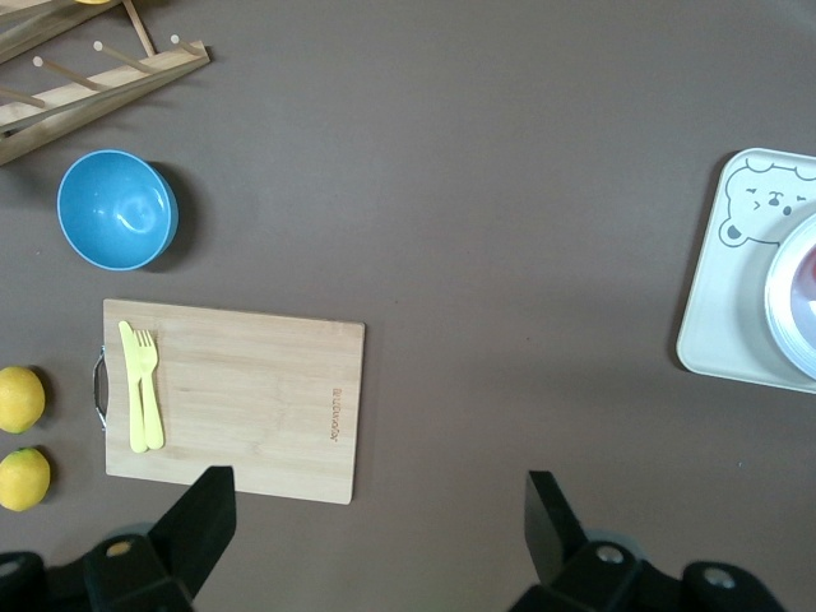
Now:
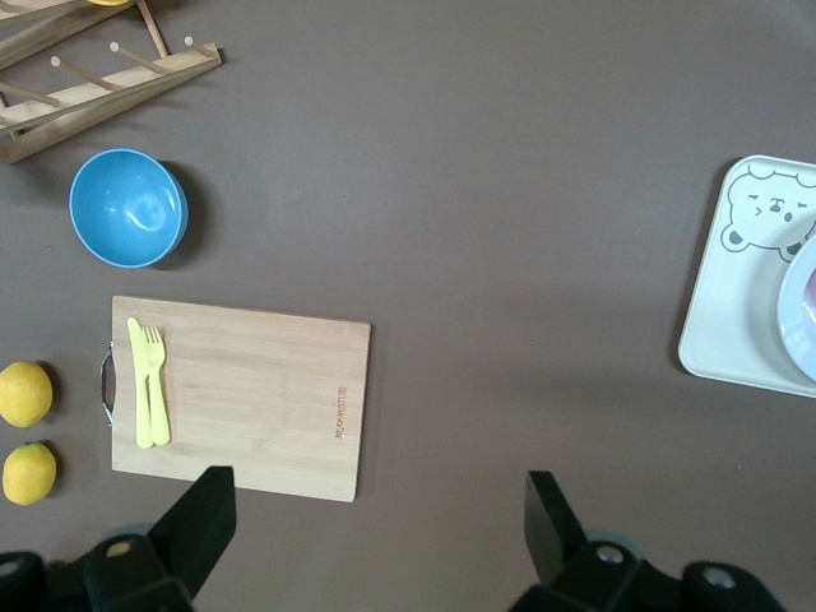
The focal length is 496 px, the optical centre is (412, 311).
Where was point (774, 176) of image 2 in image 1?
[773, 169]
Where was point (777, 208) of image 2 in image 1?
[775, 202]
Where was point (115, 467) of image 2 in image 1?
[109, 471]
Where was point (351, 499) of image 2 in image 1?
[348, 501]
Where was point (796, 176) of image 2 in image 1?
[795, 169]
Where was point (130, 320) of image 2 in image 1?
[122, 323]
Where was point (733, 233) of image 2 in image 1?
[731, 228]
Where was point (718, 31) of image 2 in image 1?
[714, 22]
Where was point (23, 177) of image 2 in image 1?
[11, 180]
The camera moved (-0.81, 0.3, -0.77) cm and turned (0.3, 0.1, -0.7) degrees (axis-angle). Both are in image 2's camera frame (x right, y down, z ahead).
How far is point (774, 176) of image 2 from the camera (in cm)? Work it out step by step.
Same point in image 1: (773, 169)
Lens distortion: small
Corrected for the turn = (773, 169) rotated by (-0.3, -0.1, 0.7) degrees = (773, 176)
Shift in x = 773 - 774 = -1 px, too small to triangulate
Depth by eye: about 56.8 cm
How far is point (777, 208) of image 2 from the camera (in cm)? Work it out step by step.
Same point in image 1: (775, 202)
Lens distortion: small
Corrected for the turn = (775, 202) rotated by (-0.3, -0.1, 0.7) degrees = (775, 209)
Shift in x = 775 - 777 = -2 px, too small to triangulate
Depth by eye: about 57.3 cm
